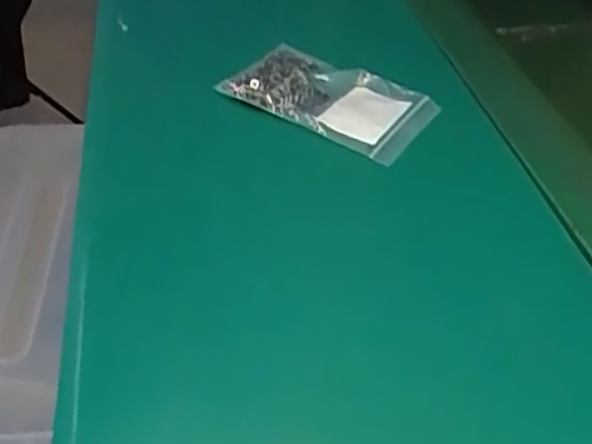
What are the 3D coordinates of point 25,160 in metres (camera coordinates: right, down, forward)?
(-0.389, -0.088, 1.075)

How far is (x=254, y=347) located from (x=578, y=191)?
340 mm

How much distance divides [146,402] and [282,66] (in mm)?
397

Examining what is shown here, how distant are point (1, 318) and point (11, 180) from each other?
0.840ft

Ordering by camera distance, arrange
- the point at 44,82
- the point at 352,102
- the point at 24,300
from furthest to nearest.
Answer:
the point at 44,82
the point at 24,300
the point at 352,102

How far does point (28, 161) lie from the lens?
1.072 meters

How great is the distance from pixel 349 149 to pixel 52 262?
22.03 inches

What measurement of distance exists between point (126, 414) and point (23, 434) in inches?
4.11

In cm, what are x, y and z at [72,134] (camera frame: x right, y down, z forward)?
(-31.3, -12.2, 104.0)

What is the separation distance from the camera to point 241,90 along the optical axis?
0.566m

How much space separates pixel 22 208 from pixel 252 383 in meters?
0.481

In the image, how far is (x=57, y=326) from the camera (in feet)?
2.915

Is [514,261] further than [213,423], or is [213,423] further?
[213,423]

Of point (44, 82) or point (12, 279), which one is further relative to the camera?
point (44, 82)

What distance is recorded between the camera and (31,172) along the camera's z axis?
1.057 m

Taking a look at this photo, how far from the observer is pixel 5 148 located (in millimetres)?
1121

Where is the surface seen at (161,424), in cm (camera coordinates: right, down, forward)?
(-14.2, 21.5, 78.6)

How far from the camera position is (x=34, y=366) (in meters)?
0.887

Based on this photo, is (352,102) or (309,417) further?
(309,417)

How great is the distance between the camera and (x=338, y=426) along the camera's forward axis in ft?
2.203

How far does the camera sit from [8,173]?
1.074 meters

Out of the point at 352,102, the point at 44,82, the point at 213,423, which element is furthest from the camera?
the point at 44,82

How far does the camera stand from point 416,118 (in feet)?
1.820
